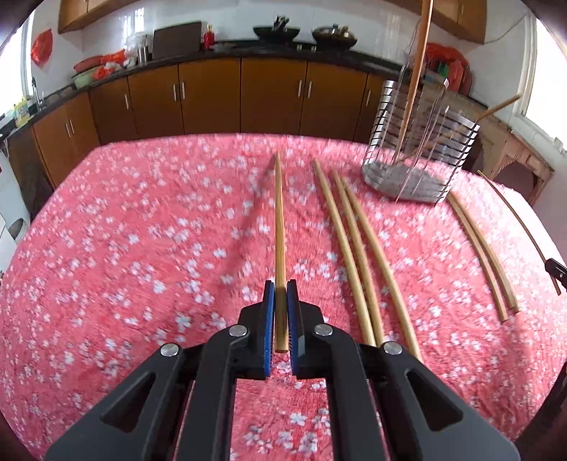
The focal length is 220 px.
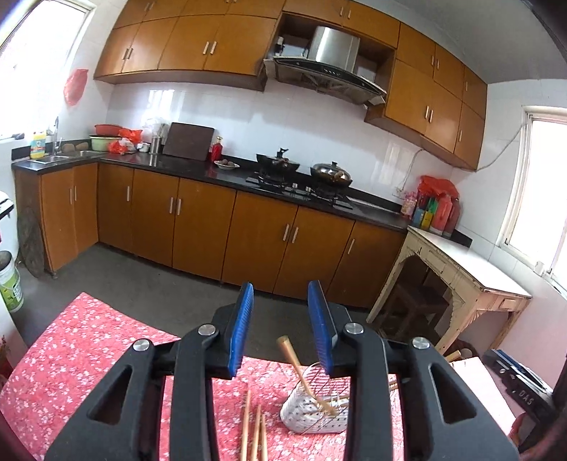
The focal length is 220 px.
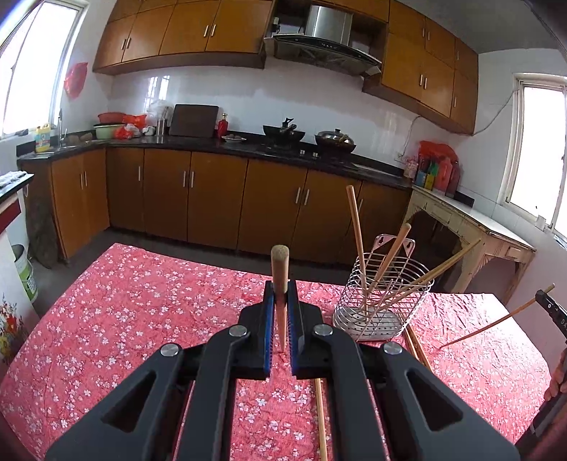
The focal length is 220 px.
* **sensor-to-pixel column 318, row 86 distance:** 1582 millimeters
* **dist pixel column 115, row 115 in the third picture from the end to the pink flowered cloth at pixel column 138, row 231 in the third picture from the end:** 1542 millimeters
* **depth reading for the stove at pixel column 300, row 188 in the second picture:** 1480 millimeters
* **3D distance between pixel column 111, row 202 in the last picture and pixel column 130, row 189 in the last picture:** 262 millimeters
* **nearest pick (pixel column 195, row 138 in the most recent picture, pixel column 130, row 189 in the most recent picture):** Pixel column 130, row 189 in the most recent picture
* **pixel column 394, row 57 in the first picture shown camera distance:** 1282 millimeters
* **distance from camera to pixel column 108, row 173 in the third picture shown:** 1262 millimeters
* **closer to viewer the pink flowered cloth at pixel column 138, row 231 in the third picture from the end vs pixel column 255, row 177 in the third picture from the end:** The pink flowered cloth at pixel column 138, row 231 in the third picture from the end
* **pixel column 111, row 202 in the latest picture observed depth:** 1362 millimeters
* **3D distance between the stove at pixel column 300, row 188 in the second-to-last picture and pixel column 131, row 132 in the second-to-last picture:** 1559 millimeters
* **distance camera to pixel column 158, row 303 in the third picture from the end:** 139 millimeters
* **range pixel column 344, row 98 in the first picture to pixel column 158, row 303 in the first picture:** 1398 millimeters
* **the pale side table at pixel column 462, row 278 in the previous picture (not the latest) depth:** 746 millimeters
